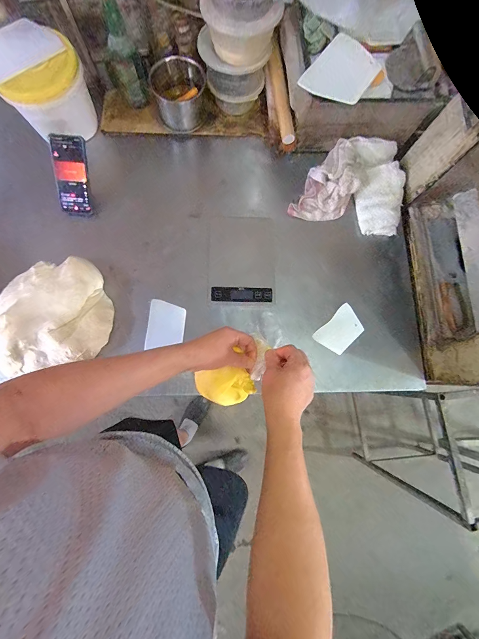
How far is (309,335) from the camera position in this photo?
2.219 feet

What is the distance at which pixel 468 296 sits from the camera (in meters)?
0.660

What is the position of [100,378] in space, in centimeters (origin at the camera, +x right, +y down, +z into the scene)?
(-19.6, 8.4, 40.3)

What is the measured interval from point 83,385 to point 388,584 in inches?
76.31

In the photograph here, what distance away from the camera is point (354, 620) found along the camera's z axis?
1399 millimetres

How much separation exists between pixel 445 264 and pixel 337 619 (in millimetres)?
1748

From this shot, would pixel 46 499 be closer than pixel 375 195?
Yes

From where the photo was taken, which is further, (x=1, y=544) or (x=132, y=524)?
(x=132, y=524)

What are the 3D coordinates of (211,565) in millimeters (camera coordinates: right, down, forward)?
(-35, 317, 367)

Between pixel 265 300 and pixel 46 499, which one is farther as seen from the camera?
pixel 265 300

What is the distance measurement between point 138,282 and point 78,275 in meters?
0.128

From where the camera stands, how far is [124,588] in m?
0.228

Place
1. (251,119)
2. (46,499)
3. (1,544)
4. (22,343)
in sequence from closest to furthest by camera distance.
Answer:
(1,544) < (46,499) < (22,343) < (251,119)

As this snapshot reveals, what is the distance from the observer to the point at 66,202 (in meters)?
0.709

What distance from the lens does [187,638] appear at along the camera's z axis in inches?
9.66

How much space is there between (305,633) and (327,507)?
1295 mm

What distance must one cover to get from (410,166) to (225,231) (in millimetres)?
495

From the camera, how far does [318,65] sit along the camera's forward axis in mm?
615

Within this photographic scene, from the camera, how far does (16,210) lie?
762 mm

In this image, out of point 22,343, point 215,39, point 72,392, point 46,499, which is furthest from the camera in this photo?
point 215,39

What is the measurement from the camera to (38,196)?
0.743m

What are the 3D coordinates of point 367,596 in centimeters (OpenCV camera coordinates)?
(65.5, 141.9, 146.0)

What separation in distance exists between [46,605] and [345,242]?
0.796 metres
